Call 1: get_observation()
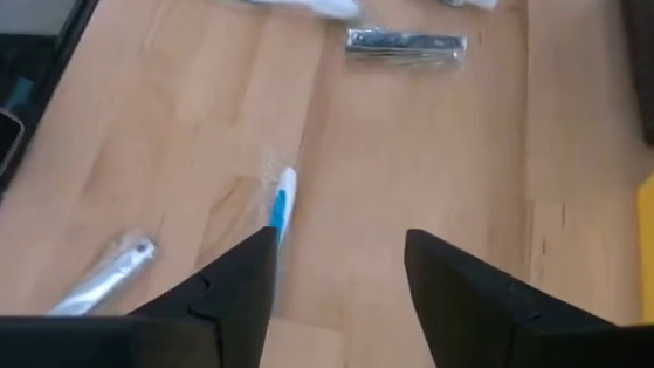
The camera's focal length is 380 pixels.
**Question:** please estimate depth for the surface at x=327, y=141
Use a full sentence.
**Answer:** The z-distance from the camera to the surface at x=327, y=141 is 24.4 centimetres.

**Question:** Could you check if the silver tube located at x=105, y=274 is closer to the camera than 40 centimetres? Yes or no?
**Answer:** Yes

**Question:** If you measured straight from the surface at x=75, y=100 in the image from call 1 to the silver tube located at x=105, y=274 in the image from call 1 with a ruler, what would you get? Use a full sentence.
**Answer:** The surface at x=75, y=100 in the image from call 1 and the silver tube located at x=105, y=274 in the image from call 1 sit about 13.7 centimetres from each other.

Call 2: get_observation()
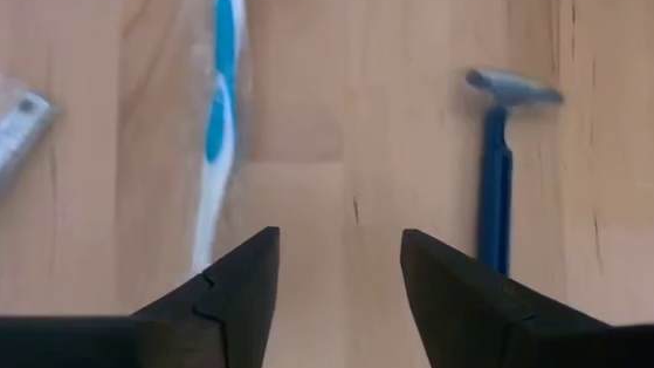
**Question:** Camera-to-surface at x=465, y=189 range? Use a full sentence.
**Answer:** The photo places the surface at x=465, y=189 at a depth of 15.9 centimetres.

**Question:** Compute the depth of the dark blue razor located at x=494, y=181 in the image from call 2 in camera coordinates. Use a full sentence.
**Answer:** The photo places the dark blue razor located at x=494, y=181 in the image from call 2 at a depth of 15.3 centimetres.

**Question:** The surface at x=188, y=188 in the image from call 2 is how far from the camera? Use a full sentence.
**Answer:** The surface at x=188, y=188 in the image from call 2 appears at a camera distance of 15.1 centimetres.

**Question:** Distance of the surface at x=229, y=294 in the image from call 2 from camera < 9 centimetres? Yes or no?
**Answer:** Yes

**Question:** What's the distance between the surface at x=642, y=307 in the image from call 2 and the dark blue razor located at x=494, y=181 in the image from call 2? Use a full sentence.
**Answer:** The real-world distance between the surface at x=642, y=307 in the image from call 2 and the dark blue razor located at x=494, y=181 in the image from call 2 is approximately 8.3 centimetres.

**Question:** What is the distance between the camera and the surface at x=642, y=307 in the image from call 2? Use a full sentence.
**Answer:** The surface at x=642, y=307 in the image from call 2 sits 16.1 centimetres from the camera.

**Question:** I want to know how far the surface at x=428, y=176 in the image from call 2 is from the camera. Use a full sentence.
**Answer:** The depth of the surface at x=428, y=176 in the image from call 2 is 15.8 centimetres.

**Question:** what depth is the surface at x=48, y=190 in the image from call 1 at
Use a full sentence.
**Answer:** The surface at x=48, y=190 in the image from call 1 lies at roughly 24.7 centimetres from the camera.

